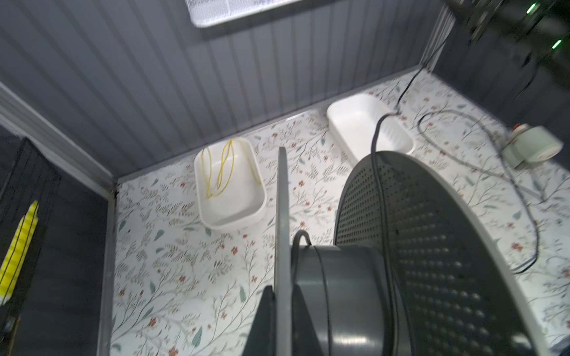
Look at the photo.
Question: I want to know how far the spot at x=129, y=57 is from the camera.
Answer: ~484mm

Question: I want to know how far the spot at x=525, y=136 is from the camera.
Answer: ~529mm

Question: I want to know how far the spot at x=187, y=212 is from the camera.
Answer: ~590mm

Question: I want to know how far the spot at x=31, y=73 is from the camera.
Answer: ~437mm

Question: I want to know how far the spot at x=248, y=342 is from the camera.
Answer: ~67mm

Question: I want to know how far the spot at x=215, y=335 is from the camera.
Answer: ~442mm

